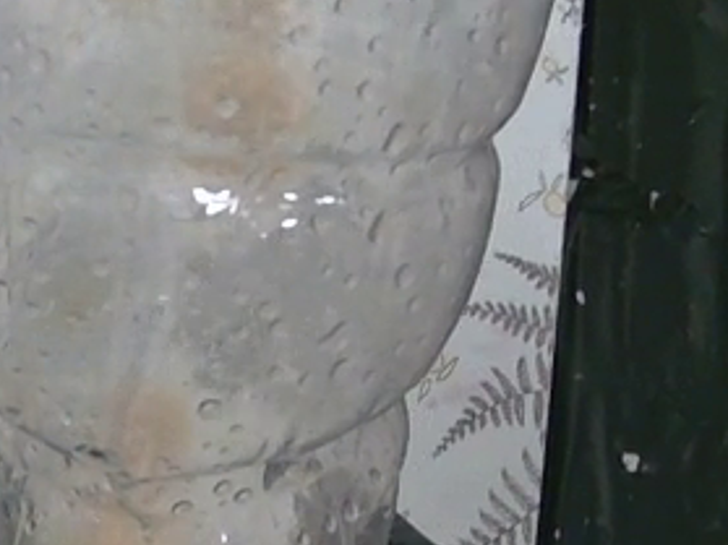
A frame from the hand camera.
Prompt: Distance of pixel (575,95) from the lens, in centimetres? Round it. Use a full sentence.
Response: Pixel (575,95) lies at roughly 36 cm from the camera.

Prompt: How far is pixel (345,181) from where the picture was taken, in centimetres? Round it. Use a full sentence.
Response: From where the picture was taken, pixel (345,181) is about 8 cm away.

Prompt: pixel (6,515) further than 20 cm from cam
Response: No

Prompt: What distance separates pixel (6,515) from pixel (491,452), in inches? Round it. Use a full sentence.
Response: Pixel (6,515) and pixel (491,452) sit about 9 in from each other.

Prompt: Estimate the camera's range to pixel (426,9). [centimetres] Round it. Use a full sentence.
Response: The distance from the camera to pixel (426,9) is 8 cm.

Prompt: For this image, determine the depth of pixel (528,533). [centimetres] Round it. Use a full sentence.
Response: The estimated depth of pixel (528,533) from the camera is 29 cm.

